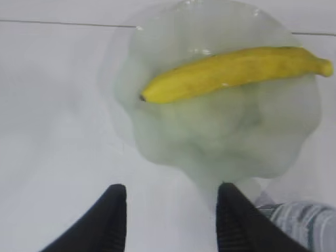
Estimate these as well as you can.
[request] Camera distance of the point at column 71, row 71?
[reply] Approximately 393 millimetres.
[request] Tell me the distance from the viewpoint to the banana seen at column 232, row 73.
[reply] Approximately 366 millimetres.
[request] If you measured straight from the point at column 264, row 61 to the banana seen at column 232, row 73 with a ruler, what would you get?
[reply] Approximately 37 millimetres.
